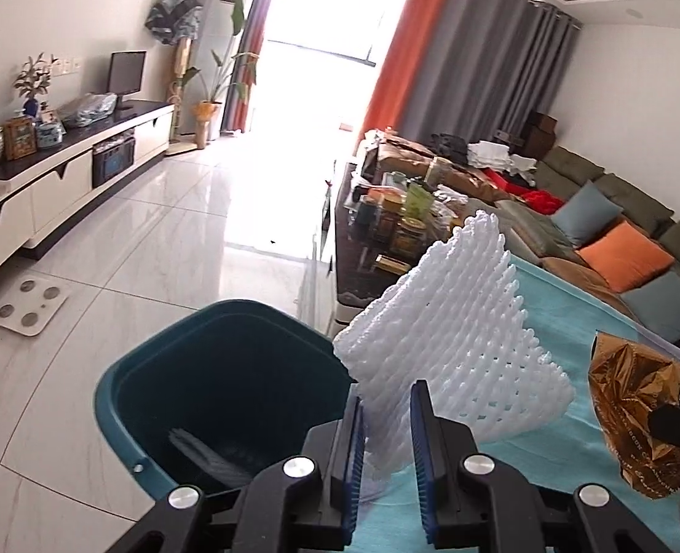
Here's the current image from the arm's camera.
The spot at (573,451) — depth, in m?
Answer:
0.208 m.
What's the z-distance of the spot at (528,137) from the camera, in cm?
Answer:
301.6 cm.
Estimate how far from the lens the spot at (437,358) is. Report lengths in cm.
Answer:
13.3 cm.
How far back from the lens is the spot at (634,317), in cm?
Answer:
127.5 cm.
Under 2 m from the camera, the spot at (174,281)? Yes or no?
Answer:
Yes.
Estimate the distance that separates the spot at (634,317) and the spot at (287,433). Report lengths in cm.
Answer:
161.7 cm.
